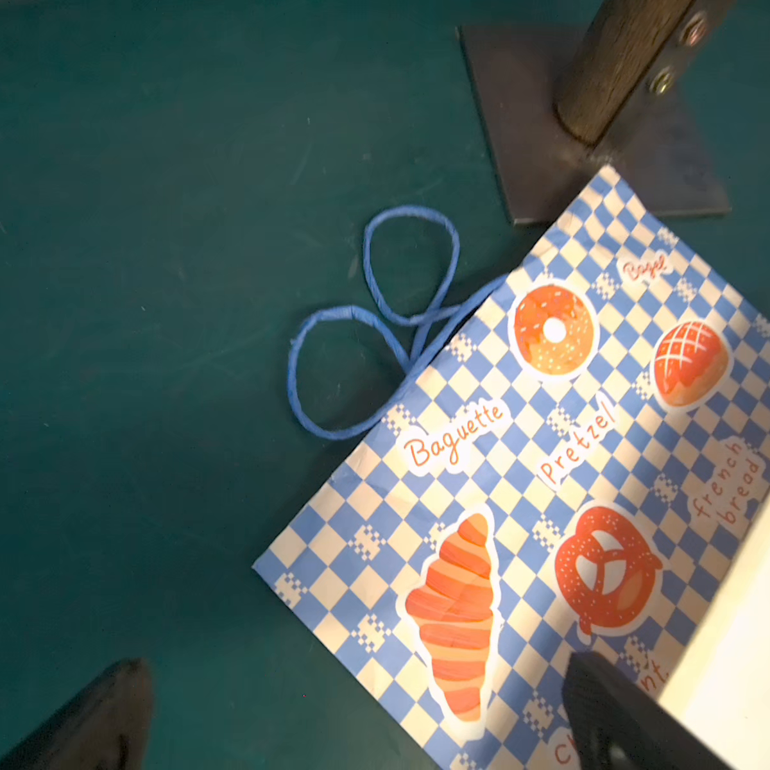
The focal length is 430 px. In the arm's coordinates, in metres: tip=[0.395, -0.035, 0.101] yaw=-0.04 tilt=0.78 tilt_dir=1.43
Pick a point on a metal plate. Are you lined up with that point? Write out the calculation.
Metal plate: at (519, 59)
Where the gripper would land if lowered vertically: (337, 608)
Error right in the image ≈ 0.111 m
Error up in the image ≈ 0.300 m
Image right, in the arm's axes = (cos(yaw), sin(yaw)) = (cos(-0.04), sin(-0.04)) = (0.999, -0.040)
Image up, in the arm's axes = (-sin(yaw), cos(yaw)) = (0.040, 0.999)
Move = error right × image right + error up × image up = 0.111 × (0.999, -0.040) + 0.300 × (0.040, 0.999) = (0.123, 0.295) m
Target = tip + move = (0.395, -0.035) + (0.123, 0.295) = (0.518, 0.260) m
Length of the move = √(0.123² + 0.295²) = 0.320 m
Lined up (within 0.02 m)? 0.320 ≥ 0.02, so no
